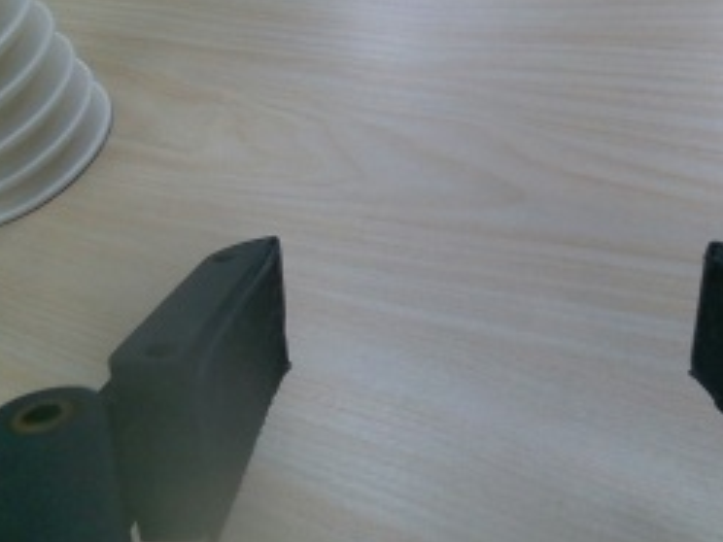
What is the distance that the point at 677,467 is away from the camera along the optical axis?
0.141 metres

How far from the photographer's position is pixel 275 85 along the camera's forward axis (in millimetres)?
259

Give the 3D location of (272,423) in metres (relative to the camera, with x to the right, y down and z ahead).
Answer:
(-0.023, 0.040, 0.172)

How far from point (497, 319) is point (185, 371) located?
0.388 ft

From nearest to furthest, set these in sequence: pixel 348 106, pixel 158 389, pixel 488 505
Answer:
pixel 158 389 → pixel 488 505 → pixel 348 106

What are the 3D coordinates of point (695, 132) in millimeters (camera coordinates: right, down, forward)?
(109, -45, 195)

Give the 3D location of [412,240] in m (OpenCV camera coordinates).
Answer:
(0.016, -0.010, 0.197)

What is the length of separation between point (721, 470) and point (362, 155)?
14.6 cm

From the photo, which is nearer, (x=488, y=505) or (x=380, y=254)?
(x=488, y=505)

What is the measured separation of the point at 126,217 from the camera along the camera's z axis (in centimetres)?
23.3

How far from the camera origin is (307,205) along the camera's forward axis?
21.6cm

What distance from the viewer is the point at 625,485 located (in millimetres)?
142

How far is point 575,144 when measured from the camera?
203 mm

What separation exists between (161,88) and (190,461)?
0.232 meters

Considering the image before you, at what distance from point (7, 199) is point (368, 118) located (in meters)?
0.134

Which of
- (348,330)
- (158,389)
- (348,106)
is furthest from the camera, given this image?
(348,106)

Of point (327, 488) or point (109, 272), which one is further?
point (109, 272)

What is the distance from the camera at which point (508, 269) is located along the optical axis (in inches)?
7.20

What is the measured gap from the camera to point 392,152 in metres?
0.221

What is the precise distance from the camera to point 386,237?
20.0cm

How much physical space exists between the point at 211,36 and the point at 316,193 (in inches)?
4.69

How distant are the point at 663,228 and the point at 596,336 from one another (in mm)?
42

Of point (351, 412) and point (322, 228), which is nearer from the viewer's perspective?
point (351, 412)
